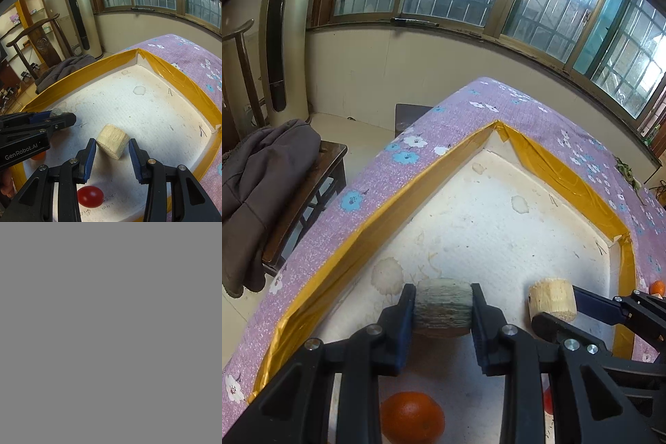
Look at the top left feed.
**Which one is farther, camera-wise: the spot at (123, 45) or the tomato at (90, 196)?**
spot at (123, 45)

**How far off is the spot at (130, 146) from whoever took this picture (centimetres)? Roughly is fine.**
11

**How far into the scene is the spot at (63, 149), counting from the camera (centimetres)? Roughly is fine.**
14

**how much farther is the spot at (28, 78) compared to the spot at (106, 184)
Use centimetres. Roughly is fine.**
116

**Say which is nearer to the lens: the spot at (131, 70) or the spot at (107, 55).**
spot at (131, 70)

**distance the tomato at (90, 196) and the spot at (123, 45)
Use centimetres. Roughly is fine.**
176

